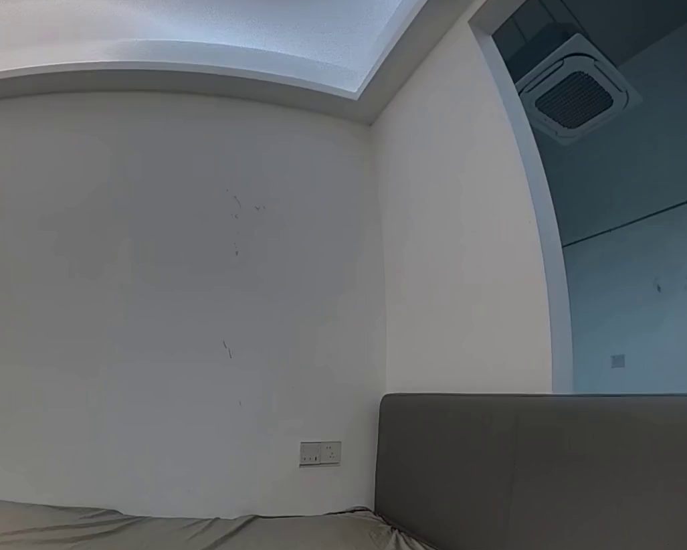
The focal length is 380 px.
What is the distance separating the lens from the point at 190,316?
4.394 feet

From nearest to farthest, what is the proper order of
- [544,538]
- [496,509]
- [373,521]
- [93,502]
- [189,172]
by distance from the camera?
[544,538] < [496,509] < [93,502] < [373,521] < [189,172]

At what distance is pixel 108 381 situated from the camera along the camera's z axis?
113.7 cm

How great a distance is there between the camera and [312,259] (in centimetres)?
162.3

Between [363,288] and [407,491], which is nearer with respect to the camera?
[407,491]

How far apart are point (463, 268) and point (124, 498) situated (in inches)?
57.39

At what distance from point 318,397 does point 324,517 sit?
1.613ft

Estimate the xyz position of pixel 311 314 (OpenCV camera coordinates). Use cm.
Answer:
(-13.0, 16.1, 154.7)

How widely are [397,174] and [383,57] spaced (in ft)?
1.77

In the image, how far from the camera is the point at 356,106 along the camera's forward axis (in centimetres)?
187.7

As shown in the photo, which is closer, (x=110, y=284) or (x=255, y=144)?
(x=110, y=284)

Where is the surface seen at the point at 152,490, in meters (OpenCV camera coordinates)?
(-0.667, 0.766, 1.083)

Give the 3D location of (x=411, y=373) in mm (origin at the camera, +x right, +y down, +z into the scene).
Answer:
(275, 366, 1450)

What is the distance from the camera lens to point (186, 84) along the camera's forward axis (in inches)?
62.05

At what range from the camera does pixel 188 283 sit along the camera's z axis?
137.4 centimetres

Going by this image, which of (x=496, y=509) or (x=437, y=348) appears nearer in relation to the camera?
(x=496, y=509)

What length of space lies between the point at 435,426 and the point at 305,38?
1968 mm

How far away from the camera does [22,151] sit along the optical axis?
1231 millimetres

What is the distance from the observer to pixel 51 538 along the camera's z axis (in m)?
0.67

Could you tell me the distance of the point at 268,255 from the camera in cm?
154.6

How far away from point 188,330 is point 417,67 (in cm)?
152.6

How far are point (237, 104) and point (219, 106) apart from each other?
8.9 centimetres

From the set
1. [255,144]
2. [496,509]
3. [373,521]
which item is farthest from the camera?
[255,144]
